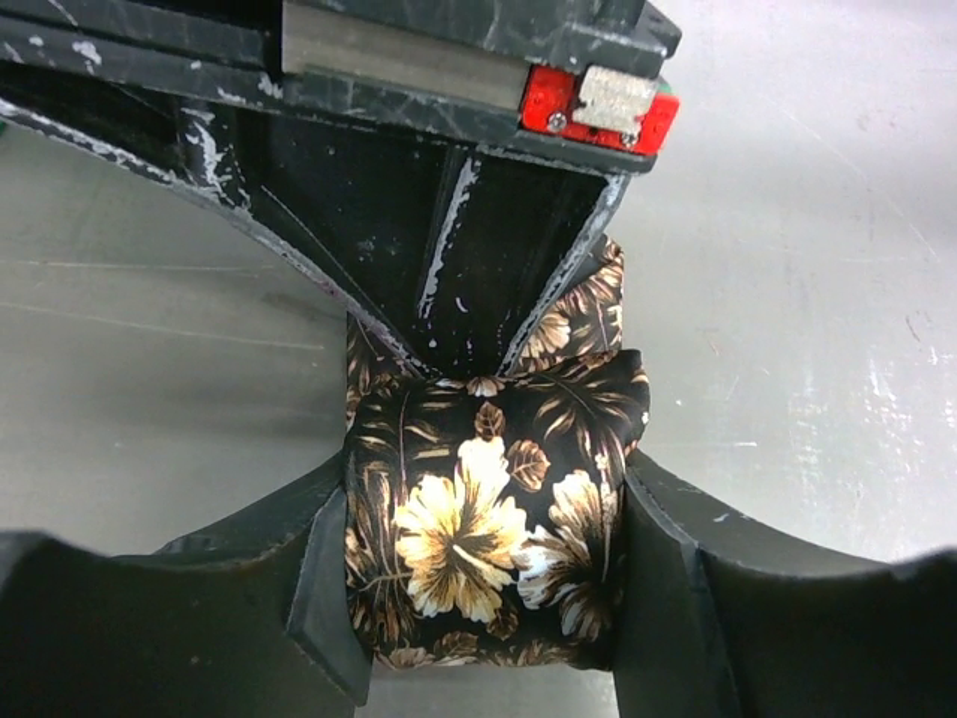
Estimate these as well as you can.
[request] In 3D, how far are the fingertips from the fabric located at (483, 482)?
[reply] roughly 0.047 m
